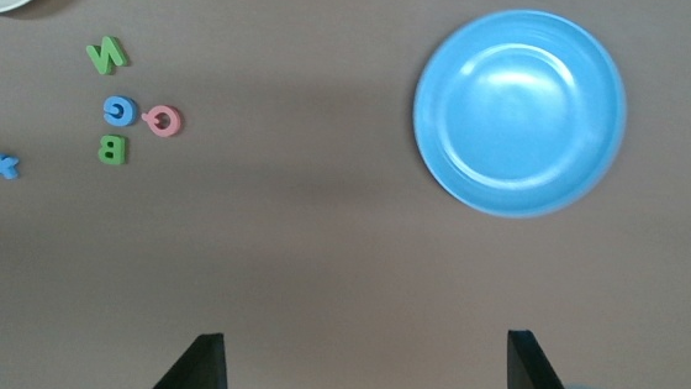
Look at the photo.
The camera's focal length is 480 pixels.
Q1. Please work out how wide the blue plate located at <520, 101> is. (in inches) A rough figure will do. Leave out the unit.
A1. 8

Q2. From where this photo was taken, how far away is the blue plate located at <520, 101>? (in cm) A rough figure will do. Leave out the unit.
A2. 47

